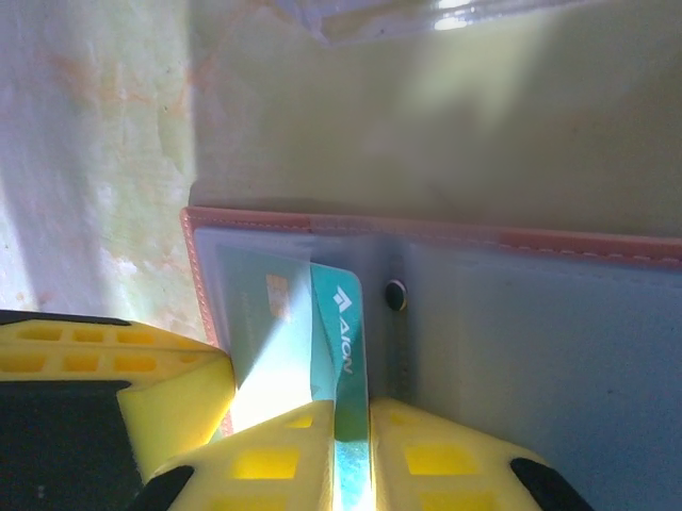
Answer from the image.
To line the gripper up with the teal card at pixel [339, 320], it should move 0.1 in left and 0.9 in up.
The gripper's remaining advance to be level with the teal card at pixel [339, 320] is 0.2 in.
